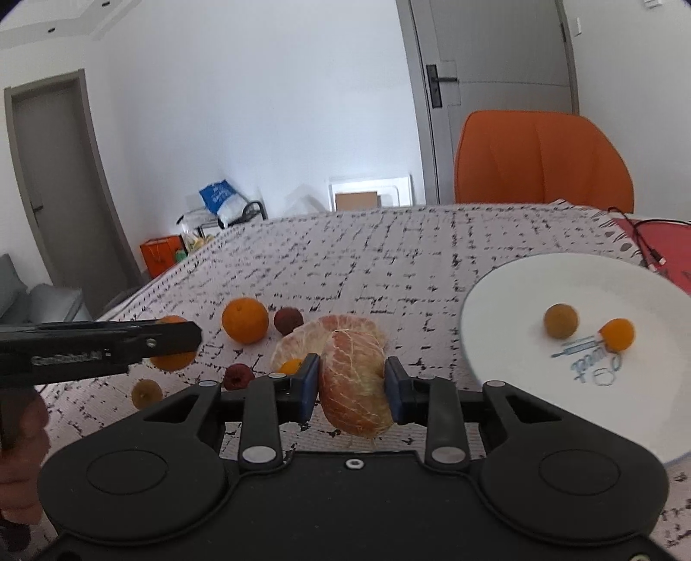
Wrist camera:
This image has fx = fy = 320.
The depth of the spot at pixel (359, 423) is 116 millimeters.
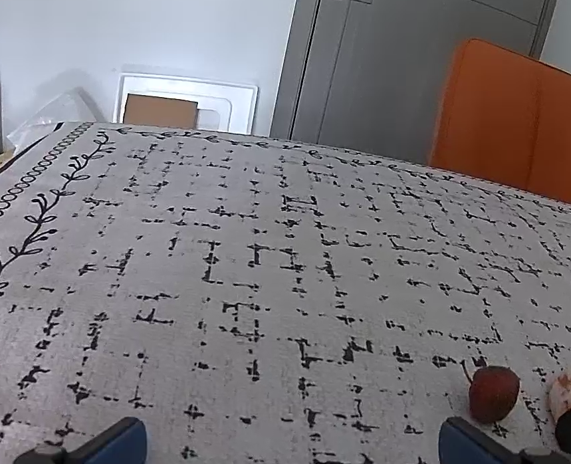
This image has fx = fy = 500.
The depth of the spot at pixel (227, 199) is 335 millimeters.
